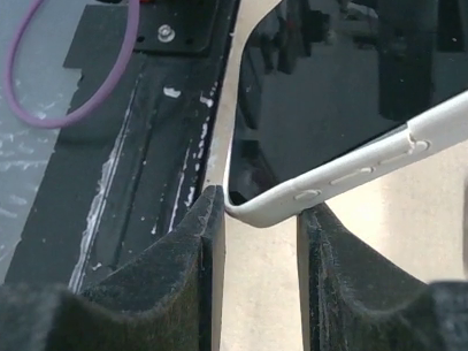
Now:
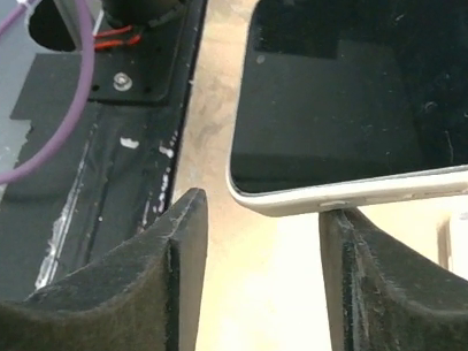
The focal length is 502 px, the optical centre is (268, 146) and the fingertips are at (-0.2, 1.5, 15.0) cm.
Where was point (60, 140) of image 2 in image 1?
[108, 89]
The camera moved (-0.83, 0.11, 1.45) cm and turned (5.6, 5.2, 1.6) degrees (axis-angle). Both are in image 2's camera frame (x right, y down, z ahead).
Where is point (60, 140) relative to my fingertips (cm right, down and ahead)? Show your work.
In image 1: (108, 89)
Lens distortion: small
Without the rotation = (108, 89) rotated by (-5.6, -5.2, -1.6) degrees = (56, 142)
Shift in x = 56 - 60 = -4 px, too small to triangulate
Depth ≈ 31.6 cm
Right of the camera = (x - centre x) * depth / focal length = (60 - 268) * 31.6 / 502 = -13.1 cm
Down from the camera = (y - centre y) * depth / focal length = (140 - 146) * 31.6 / 502 = -0.4 cm
From the fingertips = (right, down, depth) - fingertips = (-13.1, -0.4, 31.6) - (-0.2, 1.5, 15.0) = (-12.9, -1.9, 16.6) cm
Between the fingers? no
